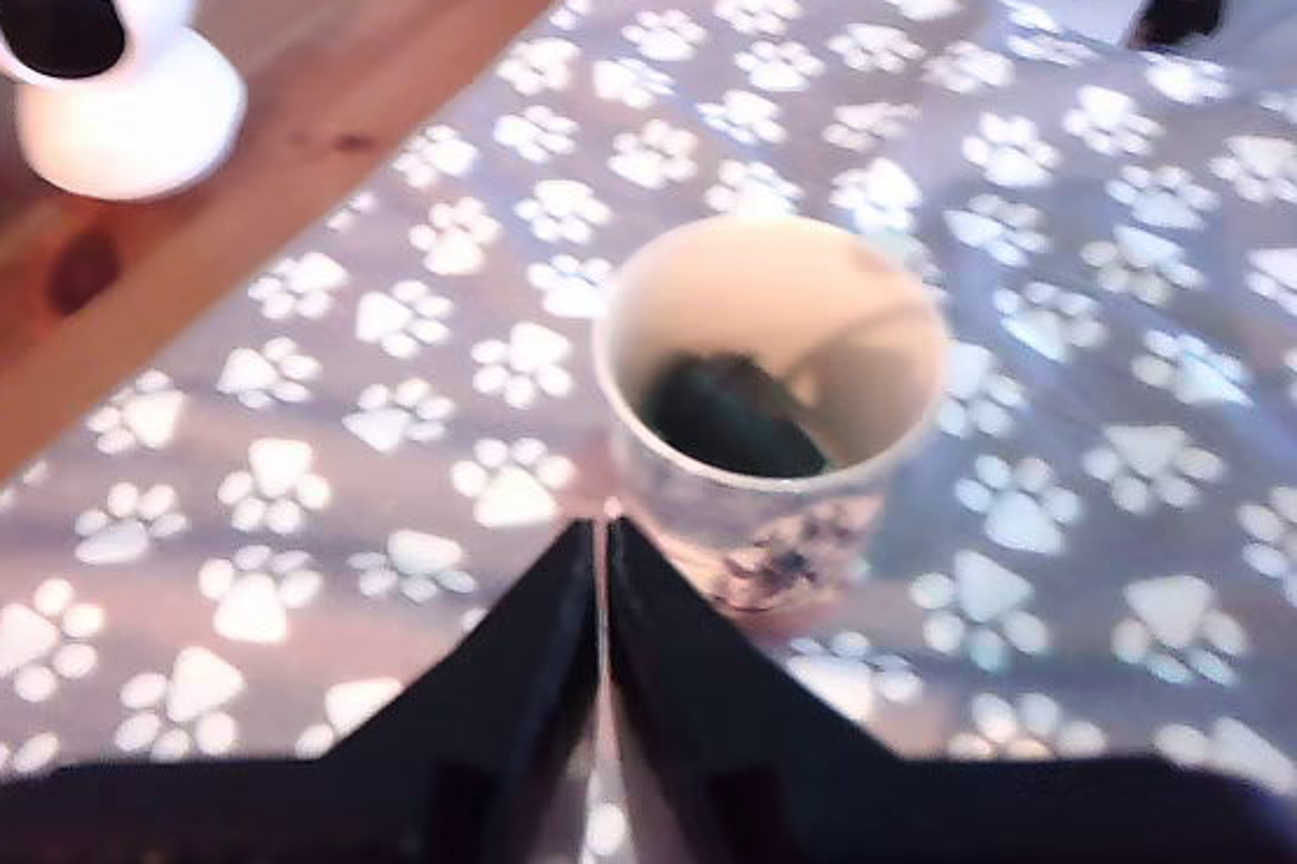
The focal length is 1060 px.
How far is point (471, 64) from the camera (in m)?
0.455
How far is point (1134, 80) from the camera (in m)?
0.413
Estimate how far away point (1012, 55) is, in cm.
42.3
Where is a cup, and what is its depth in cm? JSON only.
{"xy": [790, 291], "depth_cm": 28.9}
